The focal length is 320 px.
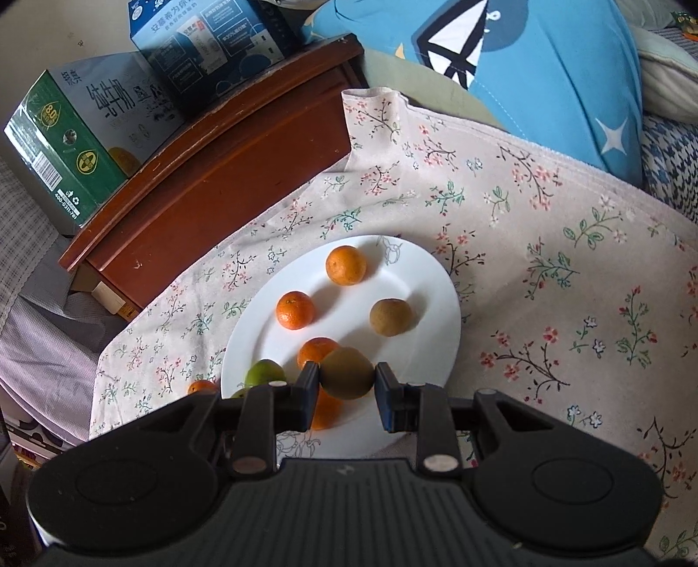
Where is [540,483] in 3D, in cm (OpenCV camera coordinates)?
(3.7, 3.6, 4.5)

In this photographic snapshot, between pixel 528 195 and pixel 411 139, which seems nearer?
pixel 528 195

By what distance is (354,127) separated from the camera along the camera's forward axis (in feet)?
1.139

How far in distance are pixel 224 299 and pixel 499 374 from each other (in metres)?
0.302

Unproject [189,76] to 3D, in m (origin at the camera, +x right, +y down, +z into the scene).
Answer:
(-0.288, -0.403, 0.452)

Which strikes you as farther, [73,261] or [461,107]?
[73,261]

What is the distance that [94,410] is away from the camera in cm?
36.4

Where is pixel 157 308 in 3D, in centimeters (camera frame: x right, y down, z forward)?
(-27.7, 2.3, 42.4)

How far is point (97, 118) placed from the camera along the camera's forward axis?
268 mm

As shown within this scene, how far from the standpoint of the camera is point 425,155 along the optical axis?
0.297m

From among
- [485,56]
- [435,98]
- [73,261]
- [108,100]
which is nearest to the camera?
[485,56]

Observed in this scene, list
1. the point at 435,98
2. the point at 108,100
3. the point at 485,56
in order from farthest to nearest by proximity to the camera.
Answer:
1. the point at 108,100
2. the point at 435,98
3. the point at 485,56

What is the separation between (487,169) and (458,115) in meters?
0.049

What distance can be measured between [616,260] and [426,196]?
0.195 metres

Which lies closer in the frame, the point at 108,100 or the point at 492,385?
the point at 492,385

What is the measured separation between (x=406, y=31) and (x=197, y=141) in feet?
0.823

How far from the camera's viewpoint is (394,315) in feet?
0.708

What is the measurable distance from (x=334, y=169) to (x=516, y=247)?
266mm

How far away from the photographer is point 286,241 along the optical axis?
0.361 metres

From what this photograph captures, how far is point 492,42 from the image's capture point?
5.13 inches

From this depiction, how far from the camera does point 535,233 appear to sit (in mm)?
199

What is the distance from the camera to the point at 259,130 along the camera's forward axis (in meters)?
0.346

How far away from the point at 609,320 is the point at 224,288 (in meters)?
0.385
